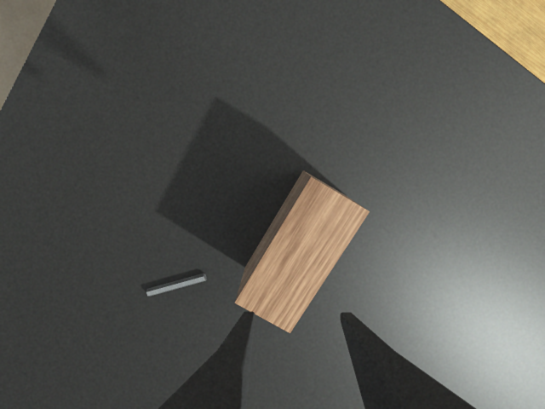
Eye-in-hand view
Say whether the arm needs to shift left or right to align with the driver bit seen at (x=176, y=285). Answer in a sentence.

Relative to my fingers, the driver bit seen at (x=176, y=285) is on my left.

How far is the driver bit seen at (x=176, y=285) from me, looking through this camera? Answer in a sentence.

In this image, the depth of the driver bit seen at (x=176, y=285) is roughly 27.7 centimeters.

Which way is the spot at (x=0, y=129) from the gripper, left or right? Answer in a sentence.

With respect to the fingers, the spot at (x=0, y=129) is located on the left.

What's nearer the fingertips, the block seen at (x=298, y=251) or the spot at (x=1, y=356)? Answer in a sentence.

Of the block seen at (x=298, y=251) and the spot at (x=1, y=356), the one with less distance to the fingertips is the block seen at (x=298, y=251).

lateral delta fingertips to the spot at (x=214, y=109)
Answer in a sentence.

Taken left-right from the claw, the spot at (x=214, y=109) is located 6.0 centimeters left.

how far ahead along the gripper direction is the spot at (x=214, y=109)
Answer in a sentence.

Counting only the direction the gripper points, the spot at (x=214, y=109) is ahead of the jaw tips by 14.2 centimeters.

